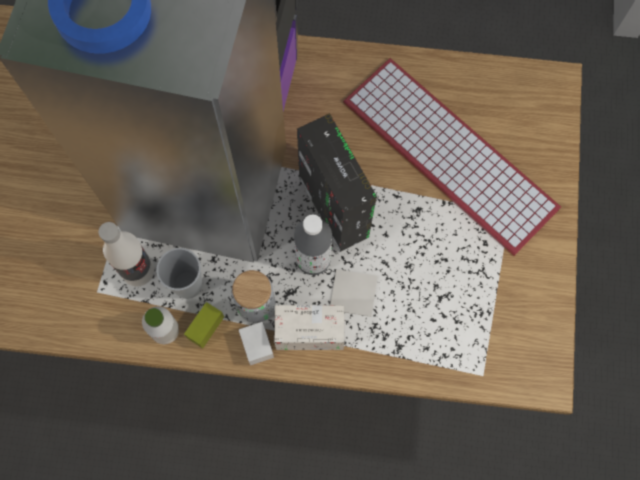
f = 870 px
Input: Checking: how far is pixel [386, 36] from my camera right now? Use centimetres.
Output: In this image, the depth of pixel [386, 36] is roughly 262 centimeters.
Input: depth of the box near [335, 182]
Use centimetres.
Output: Seen from the camera, the box near [335, 182] lies at a depth of 138 centimeters.
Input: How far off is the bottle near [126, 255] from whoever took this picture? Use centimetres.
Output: Along the camera's viewing axis, the bottle near [126, 255] is 141 centimeters out.
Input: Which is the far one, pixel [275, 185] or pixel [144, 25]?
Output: Given pixel [275, 185] and pixel [144, 25], the farther one from the lens is pixel [275, 185].
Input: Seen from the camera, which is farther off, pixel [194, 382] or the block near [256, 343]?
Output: Between pixel [194, 382] and the block near [256, 343], the more distant from the lens is pixel [194, 382].
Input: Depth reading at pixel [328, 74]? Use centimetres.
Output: From the viewpoint of this photo, pixel [328, 74] is 168 centimeters away.
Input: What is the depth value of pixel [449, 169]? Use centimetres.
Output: The distance from the camera to pixel [449, 169] is 161 centimeters.
